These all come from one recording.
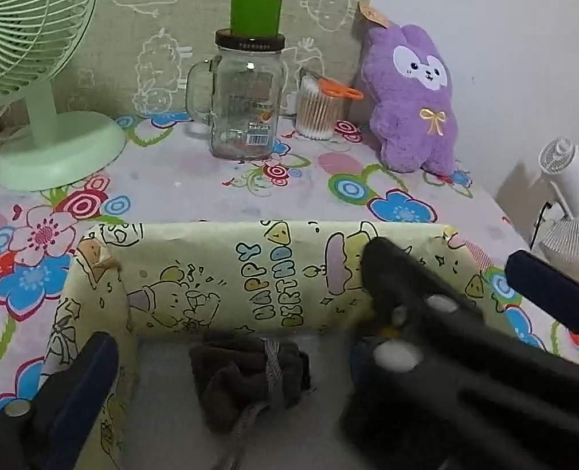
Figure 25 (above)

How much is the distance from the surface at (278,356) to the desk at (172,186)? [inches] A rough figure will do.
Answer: 9
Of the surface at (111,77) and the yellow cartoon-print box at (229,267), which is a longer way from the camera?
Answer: surface at (111,77)
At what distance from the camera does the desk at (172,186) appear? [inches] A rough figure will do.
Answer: 13
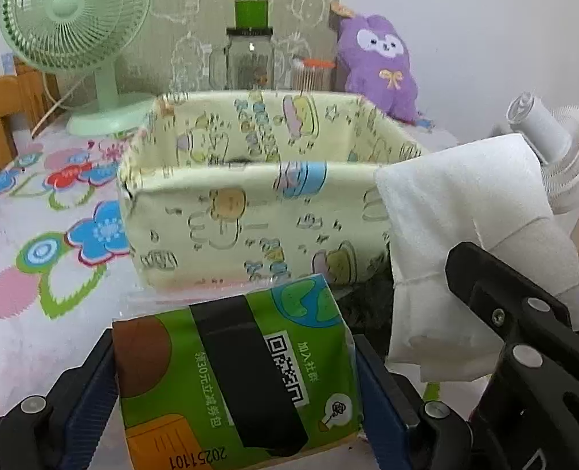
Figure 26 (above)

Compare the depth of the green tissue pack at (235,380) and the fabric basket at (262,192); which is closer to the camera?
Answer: green tissue pack
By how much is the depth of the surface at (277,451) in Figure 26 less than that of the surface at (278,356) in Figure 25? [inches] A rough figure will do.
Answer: 3
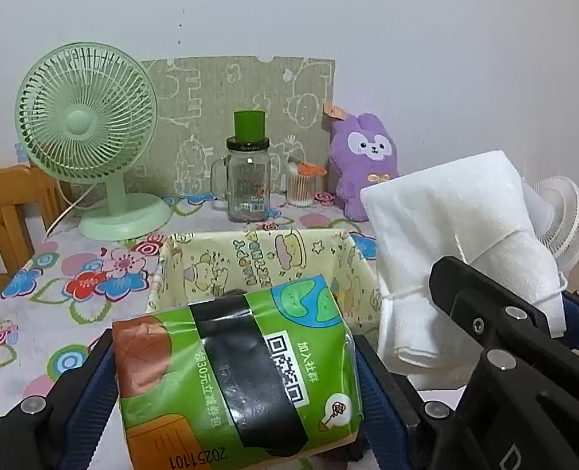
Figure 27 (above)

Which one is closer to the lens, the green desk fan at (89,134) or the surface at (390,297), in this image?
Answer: surface at (390,297)
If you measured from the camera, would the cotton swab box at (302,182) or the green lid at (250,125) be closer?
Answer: green lid
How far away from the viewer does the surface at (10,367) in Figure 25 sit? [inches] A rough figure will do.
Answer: 6
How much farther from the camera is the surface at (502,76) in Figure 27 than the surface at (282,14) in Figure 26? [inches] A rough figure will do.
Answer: 6
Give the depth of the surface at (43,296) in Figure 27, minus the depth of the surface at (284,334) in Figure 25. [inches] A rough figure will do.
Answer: 7
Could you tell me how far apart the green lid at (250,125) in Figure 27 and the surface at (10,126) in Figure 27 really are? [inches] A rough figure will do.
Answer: 20
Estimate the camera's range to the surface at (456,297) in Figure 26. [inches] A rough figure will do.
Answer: 5
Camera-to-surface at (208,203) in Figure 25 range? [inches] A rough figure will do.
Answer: 13
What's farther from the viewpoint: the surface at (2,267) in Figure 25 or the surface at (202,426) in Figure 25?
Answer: surface at (2,267) in Figure 25
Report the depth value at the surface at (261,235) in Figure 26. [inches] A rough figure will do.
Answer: 8
